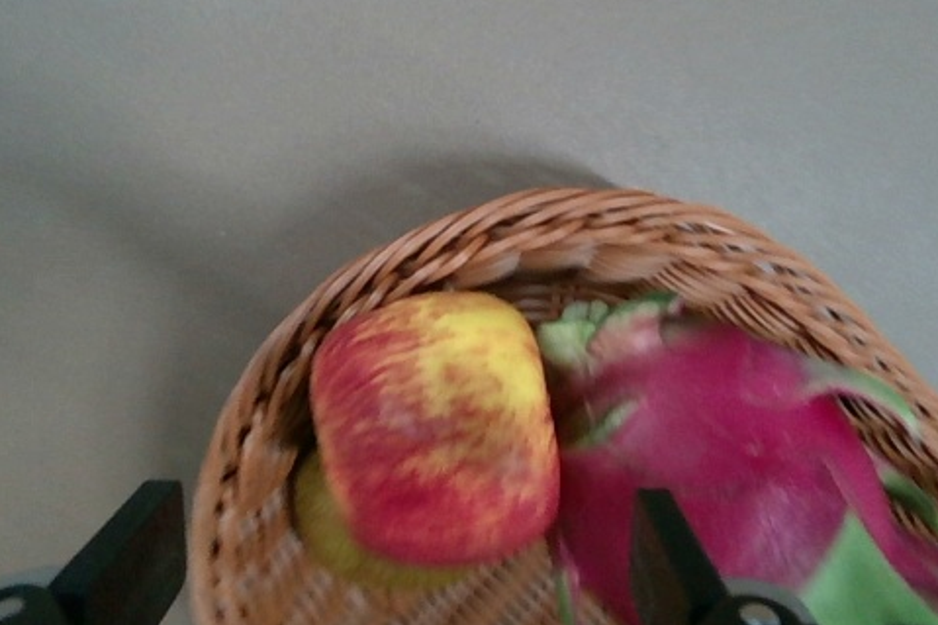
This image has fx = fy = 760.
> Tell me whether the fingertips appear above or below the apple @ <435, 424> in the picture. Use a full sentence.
The fingertips appear below the apple @ <435, 424> in the picture.
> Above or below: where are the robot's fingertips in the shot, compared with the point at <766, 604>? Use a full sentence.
In the shot, the robot's fingertips are above the point at <766, 604>.
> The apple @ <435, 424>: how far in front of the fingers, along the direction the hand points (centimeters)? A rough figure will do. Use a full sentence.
The fingertips would draw level with the apple @ <435, 424> after a forward move of 1 centimeter.
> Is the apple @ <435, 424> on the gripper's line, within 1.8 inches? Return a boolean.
true
